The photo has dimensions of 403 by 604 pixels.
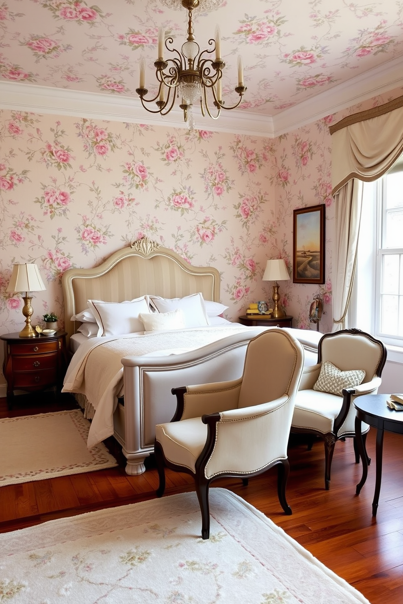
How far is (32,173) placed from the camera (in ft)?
14.9

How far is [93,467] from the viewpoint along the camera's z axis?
10.1 ft

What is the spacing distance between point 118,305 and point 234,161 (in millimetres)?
2214

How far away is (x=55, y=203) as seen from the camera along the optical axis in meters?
4.64

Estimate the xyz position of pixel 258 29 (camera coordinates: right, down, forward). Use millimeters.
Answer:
(405, -1923, 3340)

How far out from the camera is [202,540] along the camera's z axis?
87.4 inches

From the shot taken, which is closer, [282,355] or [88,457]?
[282,355]

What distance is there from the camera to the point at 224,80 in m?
4.27

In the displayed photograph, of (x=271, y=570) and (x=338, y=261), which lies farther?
(x=338, y=261)

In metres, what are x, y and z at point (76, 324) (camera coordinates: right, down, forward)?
(-1.25, 0.22, 4.73)

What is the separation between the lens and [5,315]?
14.8 feet

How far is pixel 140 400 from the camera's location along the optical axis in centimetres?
294

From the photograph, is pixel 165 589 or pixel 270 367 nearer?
pixel 165 589

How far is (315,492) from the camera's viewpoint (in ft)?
8.93

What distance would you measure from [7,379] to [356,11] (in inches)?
156

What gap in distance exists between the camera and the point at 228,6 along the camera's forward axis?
119 inches

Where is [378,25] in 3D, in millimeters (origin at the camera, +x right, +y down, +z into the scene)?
(1224, -1912, 3277)

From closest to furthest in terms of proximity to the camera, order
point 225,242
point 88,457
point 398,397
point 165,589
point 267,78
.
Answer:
point 165,589 < point 398,397 < point 88,457 < point 267,78 < point 225,242

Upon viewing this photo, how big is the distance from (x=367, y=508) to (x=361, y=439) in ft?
1.21

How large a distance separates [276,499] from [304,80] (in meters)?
3.55

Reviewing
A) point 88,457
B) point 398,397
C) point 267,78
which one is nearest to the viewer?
point 398,397

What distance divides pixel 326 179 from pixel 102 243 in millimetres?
2352

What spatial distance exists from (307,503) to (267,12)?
10.0ft
